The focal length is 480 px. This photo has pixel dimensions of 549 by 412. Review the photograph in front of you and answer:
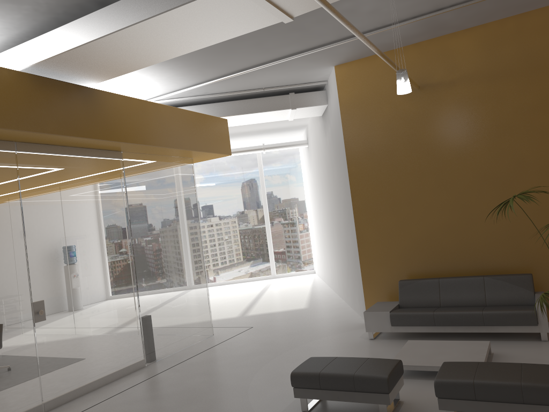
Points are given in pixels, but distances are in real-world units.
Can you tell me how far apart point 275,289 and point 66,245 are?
8.08 metres

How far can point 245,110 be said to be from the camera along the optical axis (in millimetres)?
9429

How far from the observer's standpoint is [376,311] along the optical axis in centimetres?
704

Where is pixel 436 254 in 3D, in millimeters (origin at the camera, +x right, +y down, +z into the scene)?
(2586, 768, 7606)

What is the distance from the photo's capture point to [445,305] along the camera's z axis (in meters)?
7.07

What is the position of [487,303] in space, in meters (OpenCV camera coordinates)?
(3.04, 1.40, 6.80)

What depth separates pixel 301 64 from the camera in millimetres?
8024

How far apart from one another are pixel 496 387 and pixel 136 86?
22.6 feet

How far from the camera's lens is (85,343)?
6.31 metres

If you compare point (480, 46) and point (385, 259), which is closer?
point (480, 46)

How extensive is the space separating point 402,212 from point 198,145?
11.9 feet

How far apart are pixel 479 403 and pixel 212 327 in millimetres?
5588

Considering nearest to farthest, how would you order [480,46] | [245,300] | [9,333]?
[9,333]
[480,46]
[245,300]

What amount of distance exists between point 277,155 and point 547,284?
34.9ft

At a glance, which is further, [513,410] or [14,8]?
[14,8]

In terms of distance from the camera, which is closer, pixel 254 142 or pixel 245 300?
pixel 245 300

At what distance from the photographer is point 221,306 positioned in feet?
38.7

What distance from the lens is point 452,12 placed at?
659cm

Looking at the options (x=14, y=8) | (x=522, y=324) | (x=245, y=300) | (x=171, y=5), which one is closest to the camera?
(x=171, y=5)

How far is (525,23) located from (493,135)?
166 cm

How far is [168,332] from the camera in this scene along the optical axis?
25.2 feet

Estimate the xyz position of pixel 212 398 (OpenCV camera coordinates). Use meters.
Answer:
(-0.72, 2.22, 5.48)

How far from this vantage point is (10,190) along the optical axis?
5.67 meters
